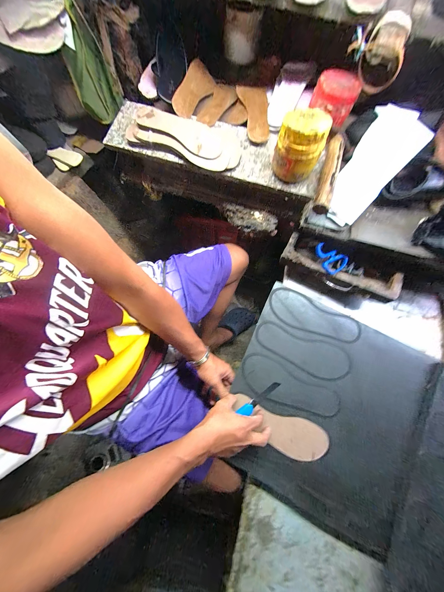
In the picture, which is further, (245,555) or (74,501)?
(245,555)

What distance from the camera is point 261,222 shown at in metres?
0.53

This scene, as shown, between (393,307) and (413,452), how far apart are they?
34.9 centimetres

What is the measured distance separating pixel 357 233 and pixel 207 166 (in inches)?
15.23

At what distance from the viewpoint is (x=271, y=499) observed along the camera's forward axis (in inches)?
17.68

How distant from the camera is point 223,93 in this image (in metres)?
0.55

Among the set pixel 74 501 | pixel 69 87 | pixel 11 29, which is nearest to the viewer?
pixel 74 501

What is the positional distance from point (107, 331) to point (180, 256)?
0.33 metres

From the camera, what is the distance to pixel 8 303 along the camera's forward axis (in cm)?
17.5

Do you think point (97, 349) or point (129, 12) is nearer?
point (97, 349)

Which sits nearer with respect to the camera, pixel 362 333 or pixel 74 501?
pixel 74 501

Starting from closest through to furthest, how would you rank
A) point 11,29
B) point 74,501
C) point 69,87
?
point 74,501
point 11,29
point 69,87

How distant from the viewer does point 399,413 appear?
472 mm

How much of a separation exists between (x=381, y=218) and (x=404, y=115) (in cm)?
21.7

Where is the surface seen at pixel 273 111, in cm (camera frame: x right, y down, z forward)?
(16.2, -58.3, 60.9)

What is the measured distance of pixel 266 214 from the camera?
528 millimetres

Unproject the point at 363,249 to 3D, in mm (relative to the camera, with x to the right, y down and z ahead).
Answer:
(356, -117, 486)

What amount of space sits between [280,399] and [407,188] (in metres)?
0.57

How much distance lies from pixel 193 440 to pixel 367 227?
592 millimetres

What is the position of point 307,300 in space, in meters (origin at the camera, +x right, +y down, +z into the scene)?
(0.237, 0.013, 0.537)

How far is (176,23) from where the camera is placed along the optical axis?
439mm

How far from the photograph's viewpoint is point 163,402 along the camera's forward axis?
0.47m

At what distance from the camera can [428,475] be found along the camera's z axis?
0.42 meters
